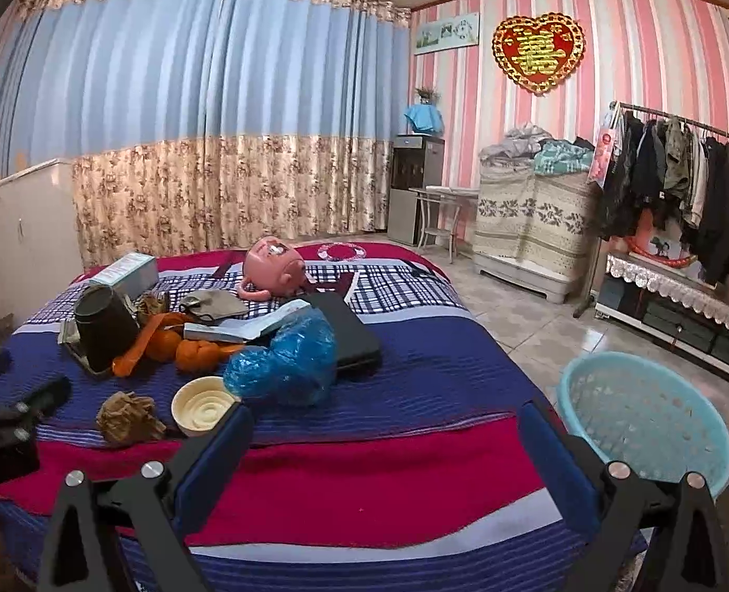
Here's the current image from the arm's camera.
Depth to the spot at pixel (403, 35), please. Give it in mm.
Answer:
2479 millimetres from the camera.
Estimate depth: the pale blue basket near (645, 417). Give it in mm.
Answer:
That's 293 millimetres.
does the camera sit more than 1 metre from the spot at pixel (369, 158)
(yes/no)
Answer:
yes
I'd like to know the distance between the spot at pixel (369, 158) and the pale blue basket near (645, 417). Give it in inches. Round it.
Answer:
roughly 115 inches
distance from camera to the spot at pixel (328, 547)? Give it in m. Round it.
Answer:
I'd say 0.14 metres.
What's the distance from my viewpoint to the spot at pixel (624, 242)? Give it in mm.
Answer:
Looks like 1569 millimetres.
